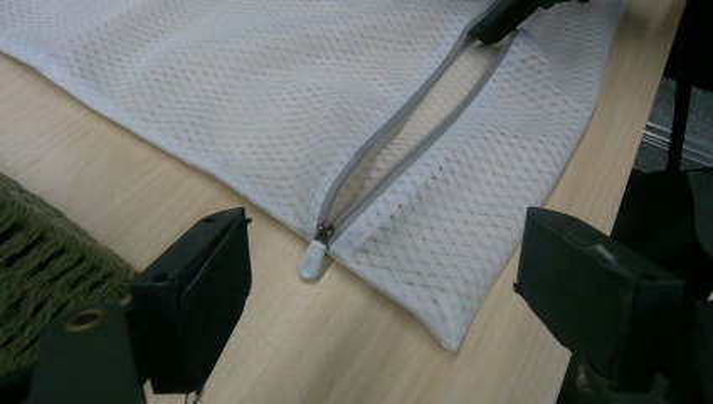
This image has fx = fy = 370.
Query: Say whether pixel (x=268, y=69) is located less than 4in from the camera that shot this.
Result: no
Query: Is pixel (x=254, y=260) less than 5in away from where the picture was taken?
Result: no
Query: depth of pixel (x=364, y=248)
Report lengths in inches. A rough figure will do.
Result: Approximately 7in.
Query: What's the distance to pixel (x=503, y=22) from the camera position? Report lengths in inches. A rough figure will do.
Result: 9in from the camera.
Query: Give the depth of pixel (x=241, y=69) relative to the camera. Report lengths in inches. A rough figure will do.
Result: Roughly 10in from the viewpoint.
Query: Report the depth value at pixel (x=49, y=24). Report lengths in inches. A rough figure will do.
Result: About 11in from the camera.
Query: Estimate the true distance between pixel (x=241, y=69) and pixel (x=49, y=24). Report lengths in inches. A rough figure will do.
Result: I'd say 6in.
